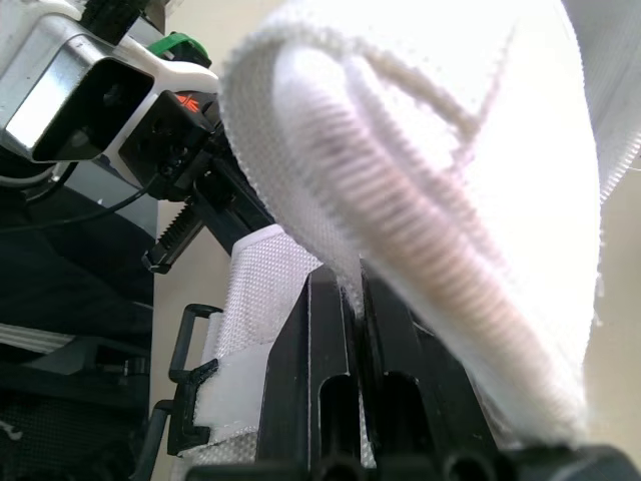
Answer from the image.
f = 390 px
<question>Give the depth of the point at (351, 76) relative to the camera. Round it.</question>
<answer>The point at (351, 76) sits about 6 centimetres away.</answer>
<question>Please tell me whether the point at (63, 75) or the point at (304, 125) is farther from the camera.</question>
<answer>It's the point at (63, 75).</answer>
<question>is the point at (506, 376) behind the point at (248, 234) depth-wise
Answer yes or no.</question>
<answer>No</answer>
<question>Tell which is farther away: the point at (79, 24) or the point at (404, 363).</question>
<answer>Probably the point at (79, 24).</answer>
